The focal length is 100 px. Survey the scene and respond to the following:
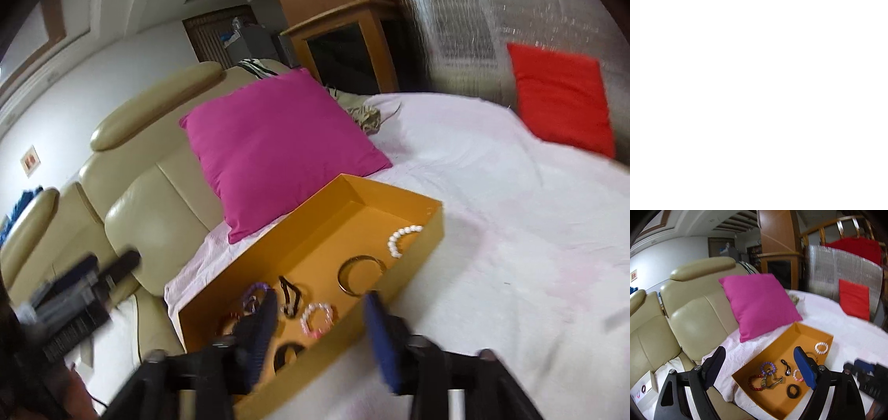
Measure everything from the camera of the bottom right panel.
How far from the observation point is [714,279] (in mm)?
560

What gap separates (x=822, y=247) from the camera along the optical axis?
0.655m

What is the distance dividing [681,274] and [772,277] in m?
0.583

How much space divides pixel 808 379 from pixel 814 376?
0.010 metres

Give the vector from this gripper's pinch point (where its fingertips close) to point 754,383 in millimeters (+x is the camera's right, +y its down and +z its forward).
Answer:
(-15, 168, 145)

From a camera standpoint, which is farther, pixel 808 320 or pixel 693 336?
pixel 808 320

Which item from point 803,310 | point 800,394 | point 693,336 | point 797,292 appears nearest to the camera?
point 800,394

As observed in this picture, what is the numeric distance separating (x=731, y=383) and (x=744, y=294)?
15.08 inches

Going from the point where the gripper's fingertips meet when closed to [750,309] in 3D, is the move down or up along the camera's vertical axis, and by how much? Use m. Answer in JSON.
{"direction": "up", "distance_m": 0.085}

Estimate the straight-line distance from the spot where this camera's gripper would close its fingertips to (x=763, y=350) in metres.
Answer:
0.211

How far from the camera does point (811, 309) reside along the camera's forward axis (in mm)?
627

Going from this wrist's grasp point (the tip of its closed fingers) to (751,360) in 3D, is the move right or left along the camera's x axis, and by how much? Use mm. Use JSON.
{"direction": "left", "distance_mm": 24}

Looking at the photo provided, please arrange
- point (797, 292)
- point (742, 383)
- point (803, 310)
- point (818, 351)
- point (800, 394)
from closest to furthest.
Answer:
point (800, 394), point (742, 383), point (818, 351), point (803, 310), point (797, 292)

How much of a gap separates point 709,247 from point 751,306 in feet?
14.799

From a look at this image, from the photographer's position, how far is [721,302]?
49.2 cm

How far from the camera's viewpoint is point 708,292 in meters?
0.507

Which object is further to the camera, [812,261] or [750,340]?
[812,261]

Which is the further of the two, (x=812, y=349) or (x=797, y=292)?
(x=797, y=292)

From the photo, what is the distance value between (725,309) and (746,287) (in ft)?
0.519

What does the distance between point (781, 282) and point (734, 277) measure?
0.642 m

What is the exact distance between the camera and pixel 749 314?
1.434 feet

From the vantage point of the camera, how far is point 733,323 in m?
0.506

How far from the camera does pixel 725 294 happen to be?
1.604ft

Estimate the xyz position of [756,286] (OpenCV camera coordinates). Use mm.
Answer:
(-12, -172, 483)

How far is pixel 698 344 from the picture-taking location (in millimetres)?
395

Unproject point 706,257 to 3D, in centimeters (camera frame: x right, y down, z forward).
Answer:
(-219.3, -263.7, 305.9)

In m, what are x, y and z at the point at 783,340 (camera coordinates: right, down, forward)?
(0.106, 0.083, 0.407)
